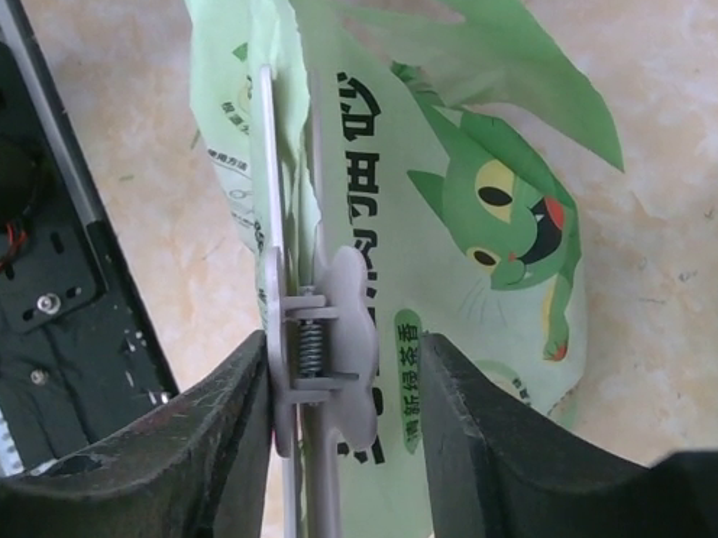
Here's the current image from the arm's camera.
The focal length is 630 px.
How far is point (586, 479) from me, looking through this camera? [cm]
6.7 cm.
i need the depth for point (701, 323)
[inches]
13.8 in.
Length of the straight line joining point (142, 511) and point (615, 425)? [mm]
351 mm.
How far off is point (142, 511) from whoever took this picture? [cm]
5.6 cm.
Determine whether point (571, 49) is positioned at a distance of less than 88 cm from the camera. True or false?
True.
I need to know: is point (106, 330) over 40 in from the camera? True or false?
False.
